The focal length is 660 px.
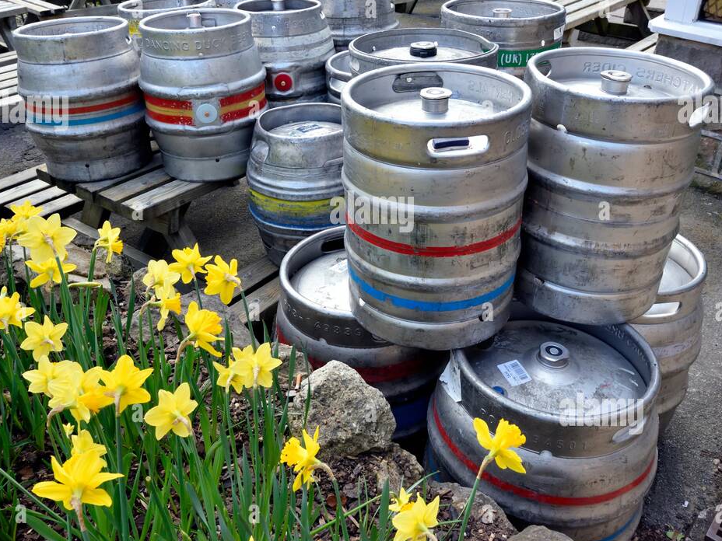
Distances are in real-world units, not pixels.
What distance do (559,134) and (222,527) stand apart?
4.21 ft

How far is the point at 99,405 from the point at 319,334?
3.73ft

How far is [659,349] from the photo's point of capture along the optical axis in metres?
2.21

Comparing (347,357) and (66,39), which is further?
(66,39)

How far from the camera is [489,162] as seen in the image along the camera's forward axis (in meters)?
1.66

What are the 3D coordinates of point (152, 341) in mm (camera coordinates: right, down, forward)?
(-543, 184, 1745)

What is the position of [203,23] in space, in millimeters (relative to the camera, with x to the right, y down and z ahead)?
(-767, -1204, 3211)

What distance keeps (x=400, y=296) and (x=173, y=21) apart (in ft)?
6.73

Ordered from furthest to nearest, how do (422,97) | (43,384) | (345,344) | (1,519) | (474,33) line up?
1. (474,33)
2. (345,344)
3. (422,97)
4. (1,519)
5. (43,384)

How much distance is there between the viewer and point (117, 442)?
1.26 m

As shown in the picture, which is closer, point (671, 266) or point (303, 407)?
point (303, 407)

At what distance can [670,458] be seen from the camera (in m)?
2.63

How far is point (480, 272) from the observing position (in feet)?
6.02

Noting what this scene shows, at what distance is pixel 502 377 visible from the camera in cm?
201

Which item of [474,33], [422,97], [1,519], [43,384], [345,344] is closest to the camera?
[43,384]

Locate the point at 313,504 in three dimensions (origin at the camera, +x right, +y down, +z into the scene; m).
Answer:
(-0.10, 0.51, 1.46)

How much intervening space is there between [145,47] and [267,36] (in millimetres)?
642

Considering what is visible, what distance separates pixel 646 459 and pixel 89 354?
5.23 feet

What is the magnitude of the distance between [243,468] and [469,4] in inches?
102

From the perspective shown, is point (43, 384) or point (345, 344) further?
point (345, 344)

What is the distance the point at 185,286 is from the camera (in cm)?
339

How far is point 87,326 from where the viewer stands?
1764mm

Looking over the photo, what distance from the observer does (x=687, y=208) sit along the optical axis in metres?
4.15
